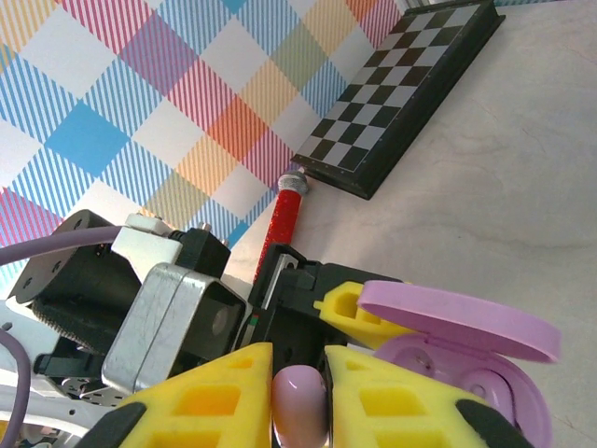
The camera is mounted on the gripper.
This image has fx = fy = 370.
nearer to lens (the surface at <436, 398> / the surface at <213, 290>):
The surface at <436, 398>
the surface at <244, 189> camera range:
28.6 inches
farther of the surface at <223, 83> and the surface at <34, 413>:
The surface at <223, 83>
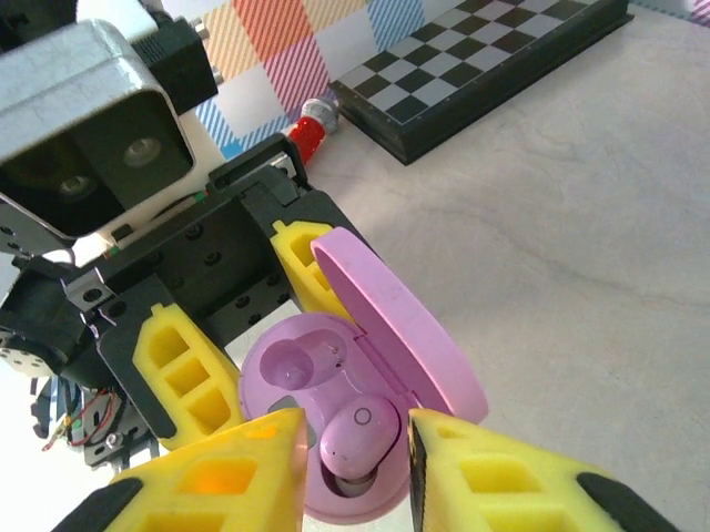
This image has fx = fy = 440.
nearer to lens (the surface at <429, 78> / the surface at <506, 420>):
The surface at <506, 420>
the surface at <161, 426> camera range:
4.7 inches
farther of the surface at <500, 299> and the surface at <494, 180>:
The surface at <494, 180>
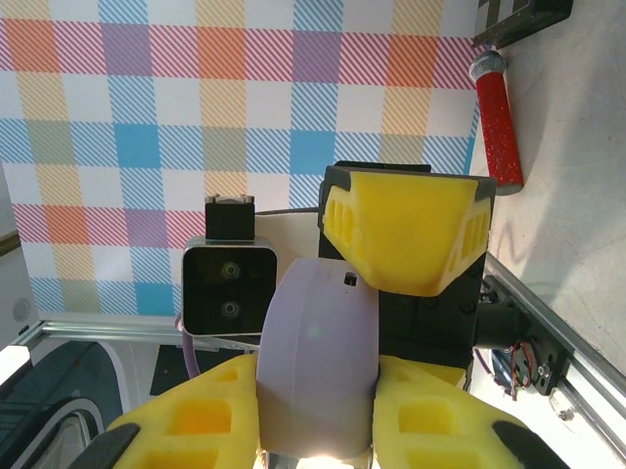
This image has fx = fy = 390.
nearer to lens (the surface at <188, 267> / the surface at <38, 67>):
The surface at <188, 267>
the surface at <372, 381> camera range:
3.2 inches
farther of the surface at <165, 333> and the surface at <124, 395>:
The surface at <124, 395>
